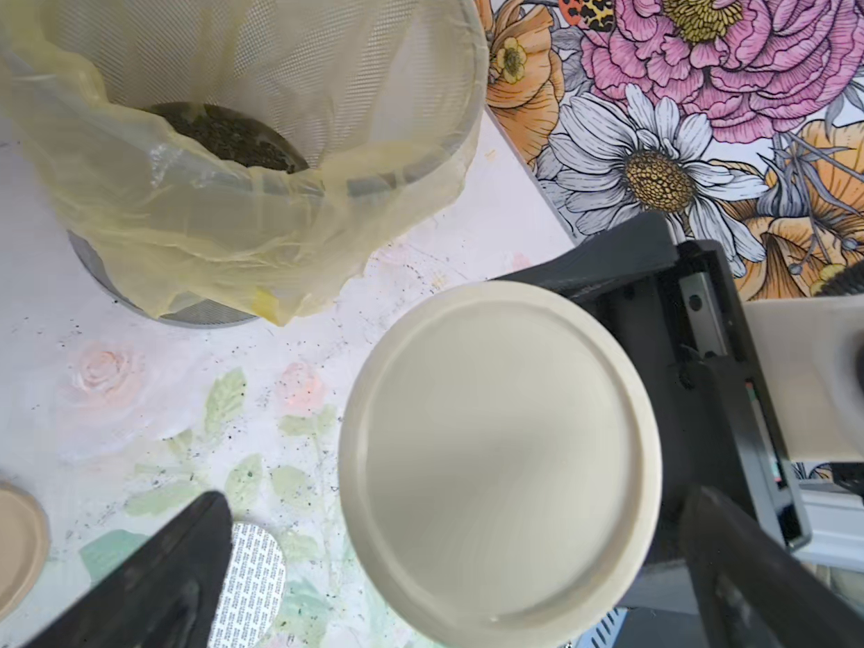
| remaining gripper advance to the lid located at [499, 439] (centimetres) | 1.7 |
| gripper-frame vertical shift to the lid located at [499, 439] (centimetres; count up as positive) | 0.3 |
| fingertip-to-lid located at [499, 439] lateral offset (centimetres; use signs: + is right) | 0.8 |
